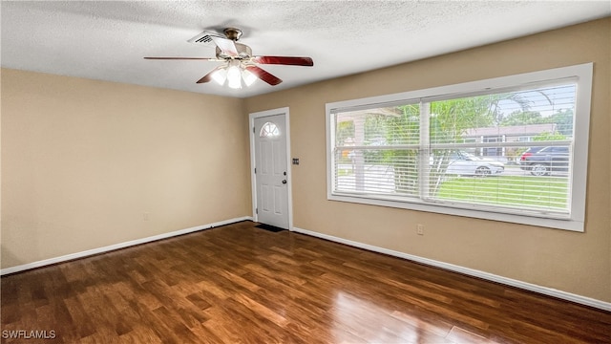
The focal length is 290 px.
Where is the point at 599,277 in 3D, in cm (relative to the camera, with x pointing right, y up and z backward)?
(247, -89, -243)

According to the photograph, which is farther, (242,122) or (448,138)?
(242,122)

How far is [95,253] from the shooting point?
3941mm

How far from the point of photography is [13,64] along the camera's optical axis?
124 inches

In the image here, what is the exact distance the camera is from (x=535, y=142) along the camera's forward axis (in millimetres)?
2645

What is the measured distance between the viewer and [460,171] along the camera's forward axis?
10.3 ft

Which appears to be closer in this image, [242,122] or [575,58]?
[575,58]

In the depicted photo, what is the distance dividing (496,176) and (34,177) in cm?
522

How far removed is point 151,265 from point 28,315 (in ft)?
3.84

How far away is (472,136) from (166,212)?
440 cm

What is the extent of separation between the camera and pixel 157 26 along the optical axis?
2.27 metres

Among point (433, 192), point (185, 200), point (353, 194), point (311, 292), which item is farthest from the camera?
point (185, 200)

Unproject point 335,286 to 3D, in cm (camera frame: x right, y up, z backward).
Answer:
(30, -115, -291)

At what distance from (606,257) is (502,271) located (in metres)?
0.78

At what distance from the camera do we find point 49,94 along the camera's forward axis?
3527mm

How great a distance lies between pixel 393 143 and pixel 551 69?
5.29 feet

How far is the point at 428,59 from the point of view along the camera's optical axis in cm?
323

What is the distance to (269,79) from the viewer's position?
9.13 feet

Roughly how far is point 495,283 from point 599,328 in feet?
2.55

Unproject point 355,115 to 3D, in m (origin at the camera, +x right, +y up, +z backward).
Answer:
(0.69, 0.78, -3.99)

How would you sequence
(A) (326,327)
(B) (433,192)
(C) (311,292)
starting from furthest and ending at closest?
(B) (433,192), (C) (311,292), (A) (326,327)

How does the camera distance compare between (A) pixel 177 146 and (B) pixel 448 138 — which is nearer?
(B) pixel 448 138

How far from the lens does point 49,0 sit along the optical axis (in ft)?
6.12
